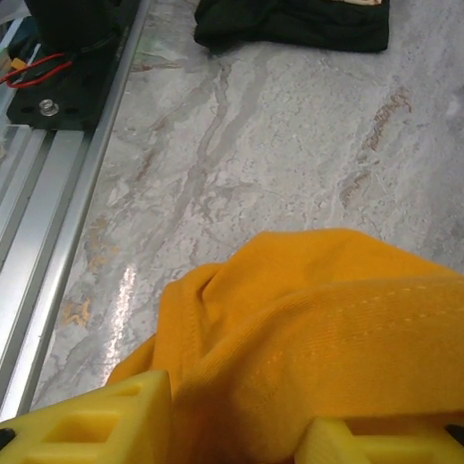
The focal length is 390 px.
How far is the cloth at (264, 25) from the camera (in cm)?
31.6
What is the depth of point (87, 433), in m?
0.073
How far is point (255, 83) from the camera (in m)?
0.309
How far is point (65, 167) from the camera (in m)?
0.277
